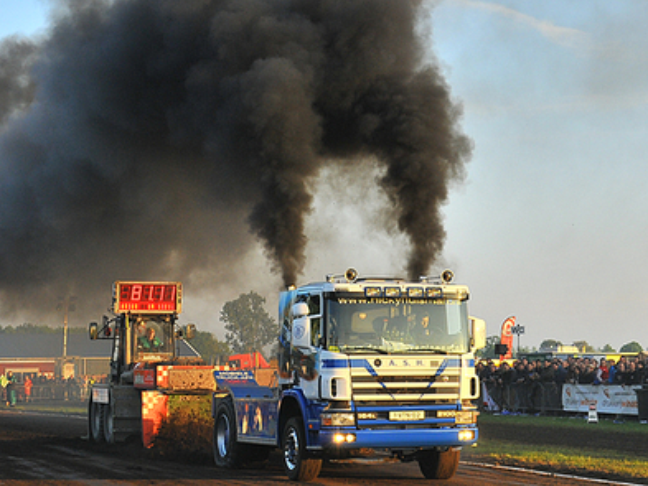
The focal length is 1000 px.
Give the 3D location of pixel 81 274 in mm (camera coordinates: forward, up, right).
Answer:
(35499, -1115, -8595)

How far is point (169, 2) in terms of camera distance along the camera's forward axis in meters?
28.7

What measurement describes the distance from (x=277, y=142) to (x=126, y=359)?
6.13 meters

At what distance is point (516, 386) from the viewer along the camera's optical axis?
3051 cm

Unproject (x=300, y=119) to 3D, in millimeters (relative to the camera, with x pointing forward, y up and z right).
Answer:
(24196, 2977, -555)

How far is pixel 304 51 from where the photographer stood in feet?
84.8

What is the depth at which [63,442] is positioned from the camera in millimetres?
23080

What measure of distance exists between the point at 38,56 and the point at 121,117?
601cm

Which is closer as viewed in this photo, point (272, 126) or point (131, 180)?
point (272, 126)

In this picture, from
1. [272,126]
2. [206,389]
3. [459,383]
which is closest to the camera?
[459,383]

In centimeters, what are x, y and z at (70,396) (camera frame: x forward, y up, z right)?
(5544, -853, -1412)

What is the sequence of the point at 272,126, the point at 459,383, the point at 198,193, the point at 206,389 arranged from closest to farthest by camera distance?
the point at 459,383, the point at 206,389, the point at 272,126, the point at 198,193

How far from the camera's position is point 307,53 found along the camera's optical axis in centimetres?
2591

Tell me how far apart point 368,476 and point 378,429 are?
84.4 inches

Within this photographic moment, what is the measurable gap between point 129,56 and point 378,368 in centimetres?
1968

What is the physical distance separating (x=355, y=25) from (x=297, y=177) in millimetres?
4944

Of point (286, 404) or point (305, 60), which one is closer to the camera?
point (286, 404)

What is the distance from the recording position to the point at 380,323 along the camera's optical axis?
13.5 metres

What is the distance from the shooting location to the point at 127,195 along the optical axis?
107 feet

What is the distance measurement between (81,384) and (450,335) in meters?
45.5

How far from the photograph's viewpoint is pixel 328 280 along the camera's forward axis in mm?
13772

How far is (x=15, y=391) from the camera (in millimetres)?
56858

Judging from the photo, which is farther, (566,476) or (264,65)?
(264,65)
